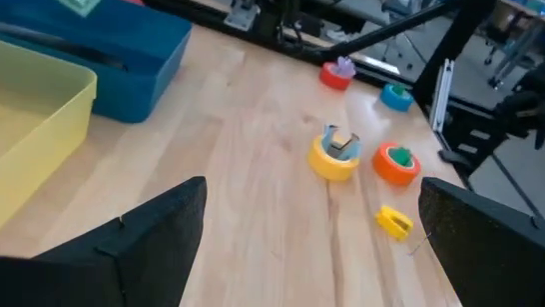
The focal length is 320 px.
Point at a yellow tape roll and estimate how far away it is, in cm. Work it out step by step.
Position in the image: (335, 170)
Opposite edges: (310, 149), (350, 173)
Apparent size = √((350 − 310)² + (173 − 149)²) = 47 px
Physical size ≈ 5.7 cm
Distance = focal length × physical size ÷ apparent size = 320 × 5.7 ÷ 47 = 38.8 cm
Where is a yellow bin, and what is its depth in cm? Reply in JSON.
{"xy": [25, 91], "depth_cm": 31.5}
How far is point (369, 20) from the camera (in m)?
0.934
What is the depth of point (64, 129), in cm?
26.9
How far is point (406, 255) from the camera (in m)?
0.338
